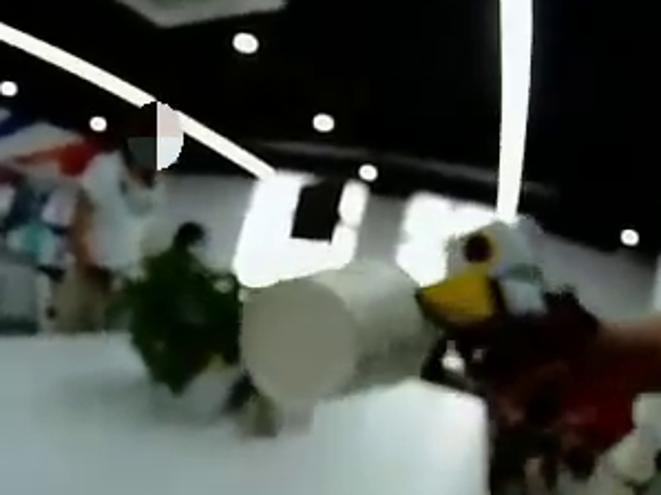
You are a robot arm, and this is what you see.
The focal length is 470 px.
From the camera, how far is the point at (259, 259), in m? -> About 5.815 meters from the camera.
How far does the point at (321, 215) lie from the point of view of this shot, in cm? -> 234.4 centimeters from the camera.
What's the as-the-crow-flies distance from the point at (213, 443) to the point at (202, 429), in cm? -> Estimated: 6.0 centimeters.
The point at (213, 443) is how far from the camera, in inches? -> Maybe 27.6 inches.
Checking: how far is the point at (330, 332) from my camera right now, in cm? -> 17.3 centimeters or so.
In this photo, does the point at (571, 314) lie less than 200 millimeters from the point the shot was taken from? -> no
